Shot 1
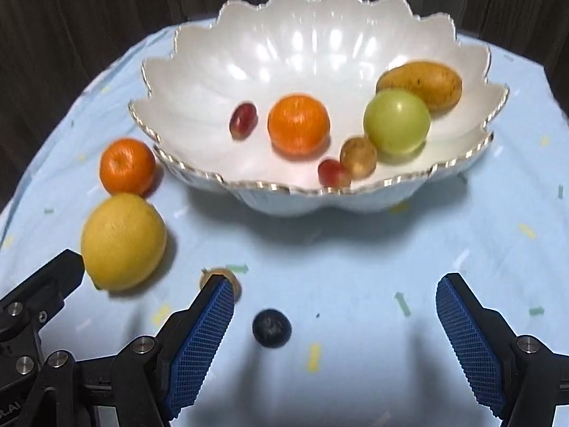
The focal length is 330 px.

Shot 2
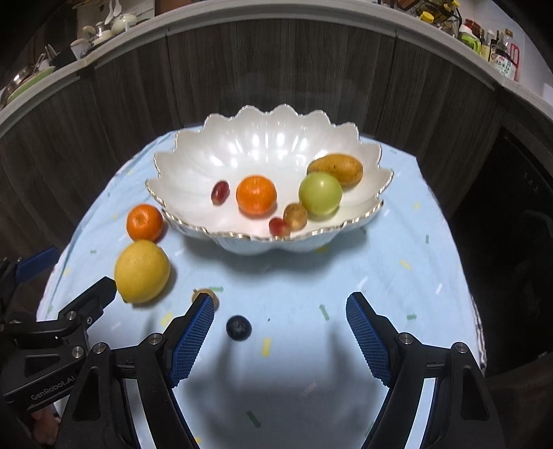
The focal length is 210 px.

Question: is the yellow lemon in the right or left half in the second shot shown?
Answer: left

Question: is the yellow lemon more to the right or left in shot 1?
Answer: left

